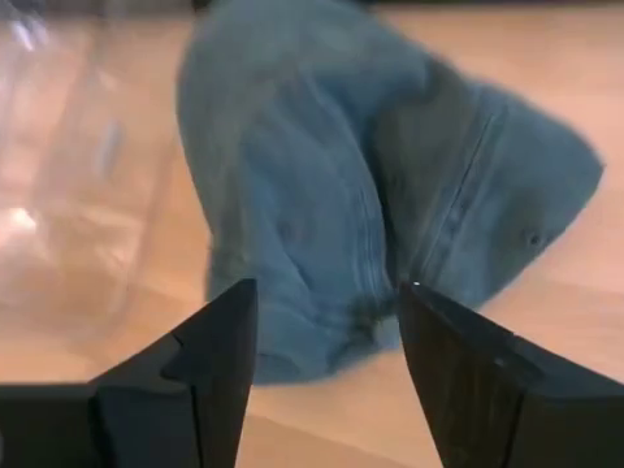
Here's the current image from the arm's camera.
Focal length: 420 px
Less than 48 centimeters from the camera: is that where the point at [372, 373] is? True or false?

true

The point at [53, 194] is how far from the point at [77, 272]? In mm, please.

Approximately 64 millimeters.

